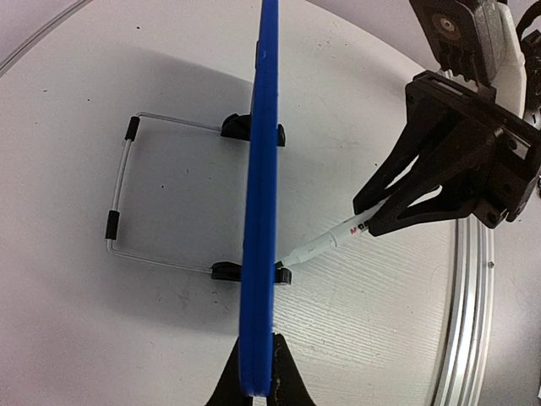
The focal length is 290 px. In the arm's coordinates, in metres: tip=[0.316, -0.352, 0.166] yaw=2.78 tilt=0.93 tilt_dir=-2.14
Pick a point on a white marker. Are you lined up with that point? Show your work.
White marker: pixel (353, 226)
Where the gripper would land if it went straight down: (215, 334)
Offset right in the picture: about 0.053 m
Offset up in the picture: about 0.055 m
Picture right, in the arm's axes = (cos(yaw), sin(yaw)) = (cos(2.78), sin(2.78)) = (-0.935, 0.354)
Picture up, in the arm's axes = (-sin(yaw), cos(yaw)) = (-0.354, -0.935)
Move = offset right * picture right + offset up * picture up = 0.053 * (-0.935, 0.354) + 0.055 * (-0.354, -0.935) = (-0.069, -0.033) m
New position = tip + move = (0.316, -0.352) + (-0.069, -0.033) = (0.247, -0.385) m
Distance to move = sqrt((-0.069)^2 + (-0.033)^2) = 0.076 m
Lined up (within 0.02 m)? 0.076 >= 0.02, so no
